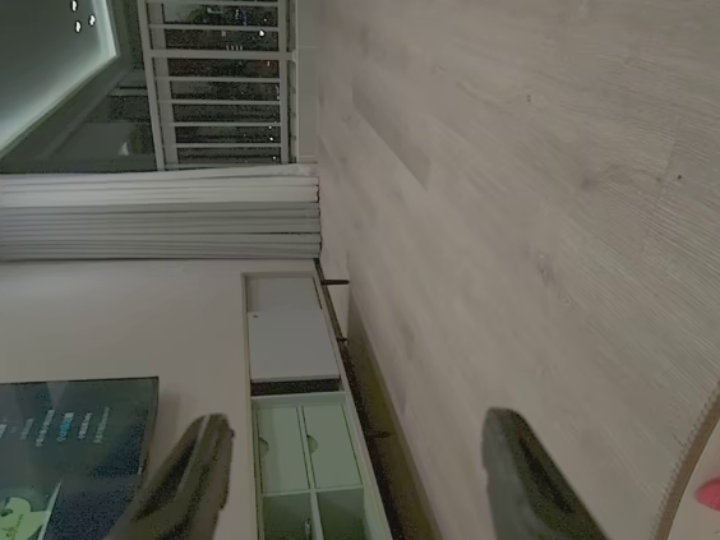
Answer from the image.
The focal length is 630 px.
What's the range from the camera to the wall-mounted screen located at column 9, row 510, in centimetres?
188.5 centimetres
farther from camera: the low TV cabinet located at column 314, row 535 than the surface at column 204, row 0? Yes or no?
no
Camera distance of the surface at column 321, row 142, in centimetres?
403.1 centimetres
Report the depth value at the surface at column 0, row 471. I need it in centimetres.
205.4 centimetres
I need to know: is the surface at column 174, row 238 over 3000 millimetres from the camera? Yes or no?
yes
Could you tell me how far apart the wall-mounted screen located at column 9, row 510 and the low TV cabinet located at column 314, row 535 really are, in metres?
0.991 metres
